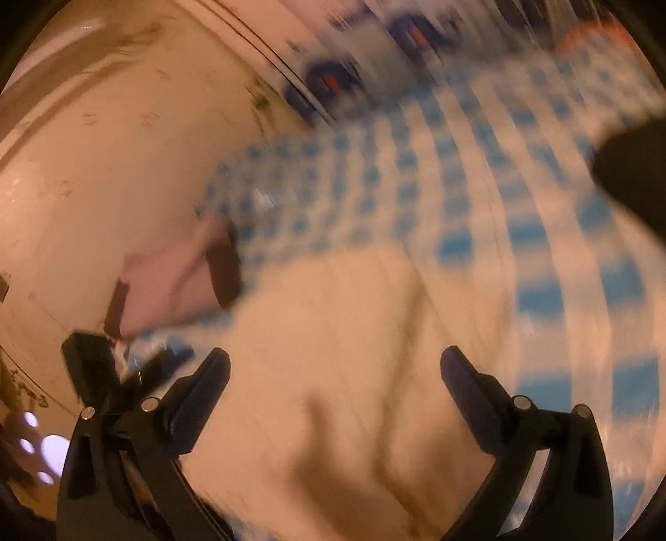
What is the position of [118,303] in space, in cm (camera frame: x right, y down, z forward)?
(-77.8, 8.1, 68.7)

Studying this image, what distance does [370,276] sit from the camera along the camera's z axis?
0.721ft

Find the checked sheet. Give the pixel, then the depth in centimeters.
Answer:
(541, 250), 24.3 centimeters

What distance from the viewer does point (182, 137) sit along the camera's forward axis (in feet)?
3.23

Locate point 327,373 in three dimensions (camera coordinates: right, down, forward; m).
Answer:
(-0.005, 0.071, 0.188)

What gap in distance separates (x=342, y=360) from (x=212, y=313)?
0.62 meters

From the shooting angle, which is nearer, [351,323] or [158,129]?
[351,323]

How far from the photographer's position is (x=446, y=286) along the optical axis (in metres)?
0.24

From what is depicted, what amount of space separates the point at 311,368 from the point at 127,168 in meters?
1.24

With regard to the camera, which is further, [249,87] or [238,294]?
[249,87]

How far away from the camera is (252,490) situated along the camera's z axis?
0.460ft

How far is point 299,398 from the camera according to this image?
0.19 metres

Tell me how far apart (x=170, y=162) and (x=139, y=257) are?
0.49 meters

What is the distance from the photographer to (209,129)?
1083 millimetres

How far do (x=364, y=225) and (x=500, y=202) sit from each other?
11.95 inches

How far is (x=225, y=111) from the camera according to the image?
1.12 m

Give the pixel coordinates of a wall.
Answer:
(104, 167)

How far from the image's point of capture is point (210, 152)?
1094mm

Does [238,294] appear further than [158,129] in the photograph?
No
